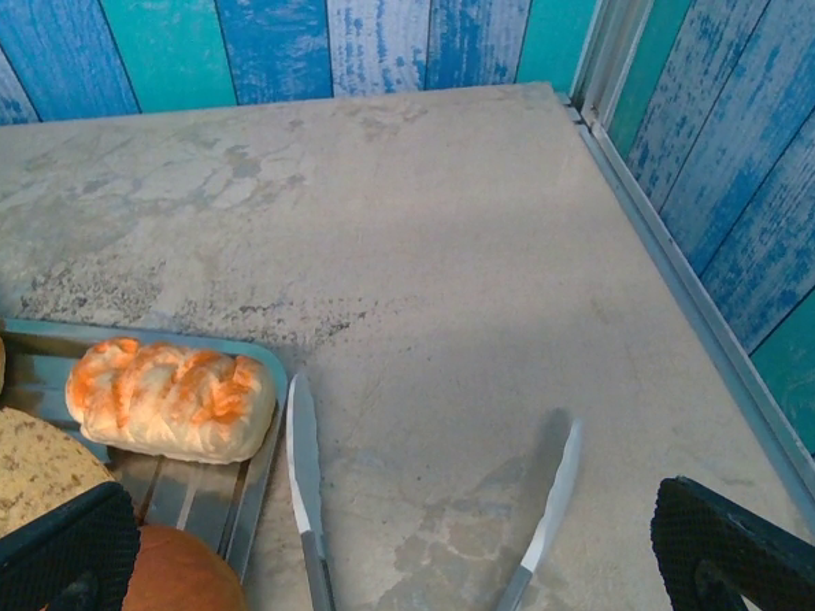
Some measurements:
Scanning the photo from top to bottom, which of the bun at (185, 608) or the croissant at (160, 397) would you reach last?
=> the bun
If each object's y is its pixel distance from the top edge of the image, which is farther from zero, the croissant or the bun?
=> the bun
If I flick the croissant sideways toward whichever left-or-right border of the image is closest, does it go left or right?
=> left
